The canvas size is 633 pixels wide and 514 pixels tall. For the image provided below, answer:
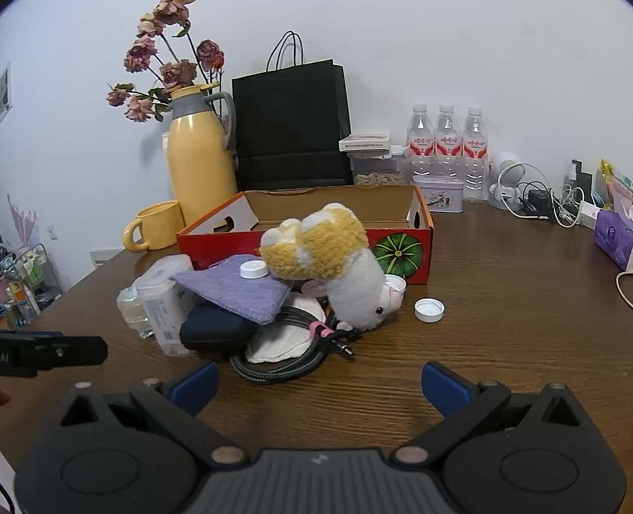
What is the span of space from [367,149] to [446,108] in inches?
9.03

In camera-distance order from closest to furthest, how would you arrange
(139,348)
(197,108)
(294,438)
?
(294,438) < (139,348) < (197,108)

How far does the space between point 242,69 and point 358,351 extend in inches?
30.55

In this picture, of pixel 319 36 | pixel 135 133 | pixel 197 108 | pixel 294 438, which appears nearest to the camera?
pixel 294 438

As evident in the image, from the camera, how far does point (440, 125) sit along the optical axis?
63.4 centimetres

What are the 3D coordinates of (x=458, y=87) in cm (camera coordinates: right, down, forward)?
(32.5, -40.6, 59.8)

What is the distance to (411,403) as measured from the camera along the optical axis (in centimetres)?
20.7

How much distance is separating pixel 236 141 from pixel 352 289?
579 mm

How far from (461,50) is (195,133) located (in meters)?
0.619

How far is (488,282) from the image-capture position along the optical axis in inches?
13.65

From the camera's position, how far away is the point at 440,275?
37.6cm

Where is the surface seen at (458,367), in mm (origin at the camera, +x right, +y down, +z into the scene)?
(121, 91, 233)

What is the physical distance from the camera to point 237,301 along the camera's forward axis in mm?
258

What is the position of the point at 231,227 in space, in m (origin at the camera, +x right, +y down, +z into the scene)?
(-0.149, -0.053, 0.535)

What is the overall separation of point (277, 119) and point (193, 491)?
709 millimetres

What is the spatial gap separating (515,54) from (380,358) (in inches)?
29.70

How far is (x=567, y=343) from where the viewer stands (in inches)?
9.03

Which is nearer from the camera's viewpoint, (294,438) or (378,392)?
(294,438)

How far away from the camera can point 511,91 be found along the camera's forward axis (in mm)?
557

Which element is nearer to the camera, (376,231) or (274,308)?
(274,308)

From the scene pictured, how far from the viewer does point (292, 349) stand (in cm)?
26.7

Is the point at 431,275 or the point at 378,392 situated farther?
the point at 431,275

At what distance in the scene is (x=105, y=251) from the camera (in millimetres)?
1156
